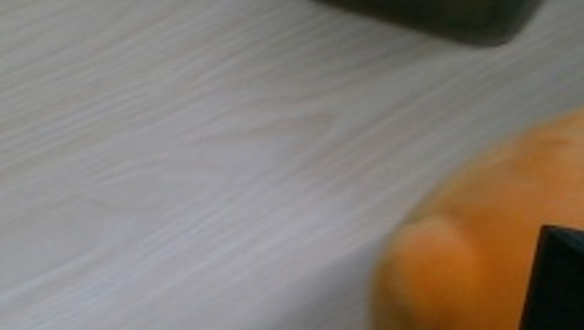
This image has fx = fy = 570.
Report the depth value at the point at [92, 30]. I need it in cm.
30.7 cm or so.

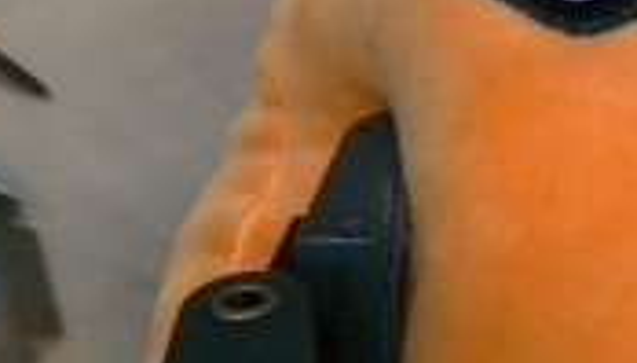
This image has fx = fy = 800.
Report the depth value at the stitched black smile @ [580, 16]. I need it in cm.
8.3 cm or so.

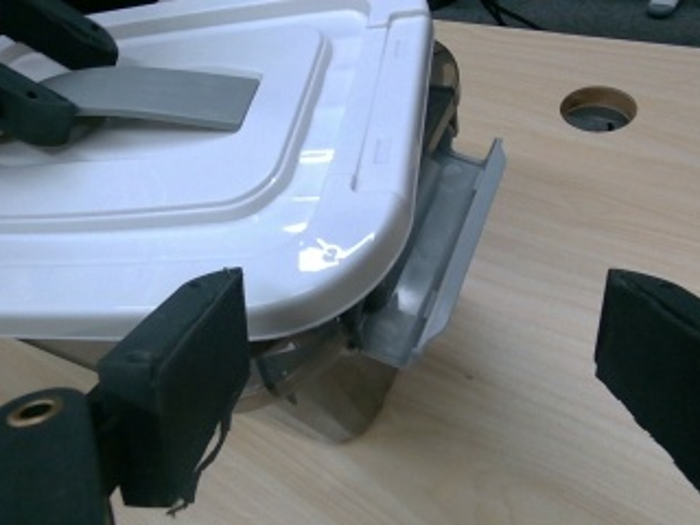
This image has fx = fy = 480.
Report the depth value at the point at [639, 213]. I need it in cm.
26.6 cm or so.

